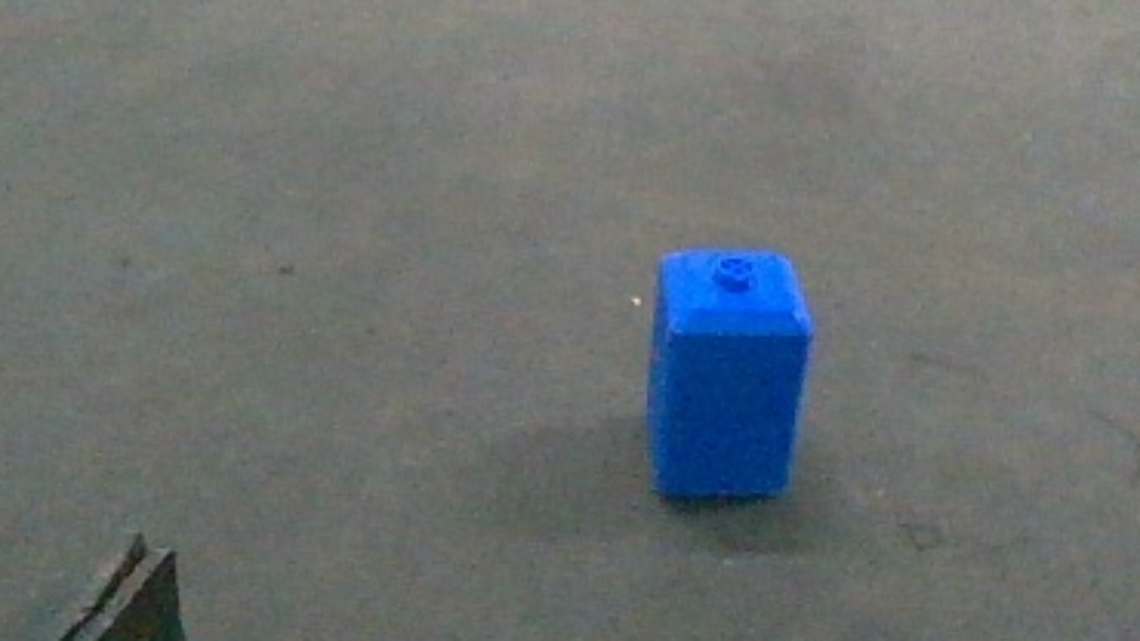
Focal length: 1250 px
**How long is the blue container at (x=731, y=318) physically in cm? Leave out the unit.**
8.4

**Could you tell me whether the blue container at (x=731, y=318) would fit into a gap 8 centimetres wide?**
yes

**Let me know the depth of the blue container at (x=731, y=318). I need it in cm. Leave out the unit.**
39.0

